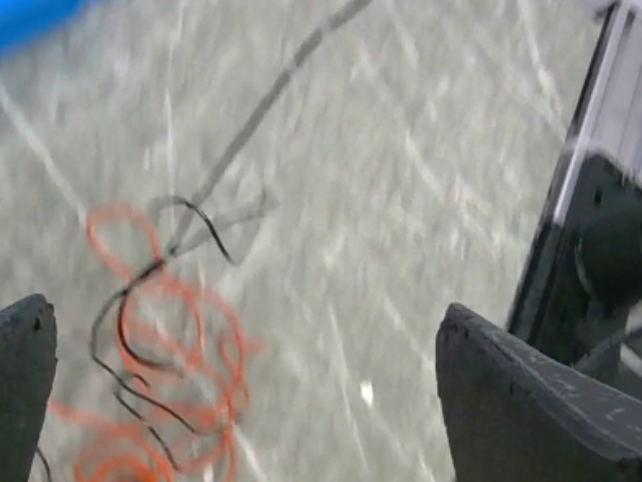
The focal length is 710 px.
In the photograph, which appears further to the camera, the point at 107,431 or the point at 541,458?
the point at 107,431

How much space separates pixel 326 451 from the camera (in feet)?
1.275

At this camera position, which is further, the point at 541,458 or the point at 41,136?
the point at 41,136

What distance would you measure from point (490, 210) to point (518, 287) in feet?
0.187

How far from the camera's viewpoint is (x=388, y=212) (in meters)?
0.462

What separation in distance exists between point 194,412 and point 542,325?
0.249 meters

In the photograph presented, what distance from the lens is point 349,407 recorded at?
40.4 cm

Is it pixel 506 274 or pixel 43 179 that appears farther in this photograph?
pixel 506 274

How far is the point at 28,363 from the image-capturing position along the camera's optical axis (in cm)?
12.7

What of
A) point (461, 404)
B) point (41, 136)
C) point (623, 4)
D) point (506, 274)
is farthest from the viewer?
point (623, 4)

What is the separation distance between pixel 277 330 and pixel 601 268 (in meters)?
0.239

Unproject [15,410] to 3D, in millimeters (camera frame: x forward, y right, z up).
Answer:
(122, -54, -30)

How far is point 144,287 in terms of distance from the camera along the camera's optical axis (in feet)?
1.202

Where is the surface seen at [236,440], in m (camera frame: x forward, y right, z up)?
(0.366, -0.044, -0.103)

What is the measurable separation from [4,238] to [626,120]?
511 mm

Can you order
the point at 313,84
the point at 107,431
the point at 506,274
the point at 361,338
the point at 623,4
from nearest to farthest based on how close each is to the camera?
1. the point at 107,431
2. the point at 361,338
3. the point at 313,84
4. the point at 506,274
5. the point at 623,4

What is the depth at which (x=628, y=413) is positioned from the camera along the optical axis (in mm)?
91

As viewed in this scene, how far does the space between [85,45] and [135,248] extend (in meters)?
0.122

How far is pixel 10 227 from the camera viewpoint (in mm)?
341

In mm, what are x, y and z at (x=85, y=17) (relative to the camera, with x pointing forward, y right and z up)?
(397, -136, 129)

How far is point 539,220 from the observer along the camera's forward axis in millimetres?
530

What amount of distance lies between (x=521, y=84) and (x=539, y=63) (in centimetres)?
3.6

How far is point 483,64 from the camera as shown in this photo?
554 millimetres
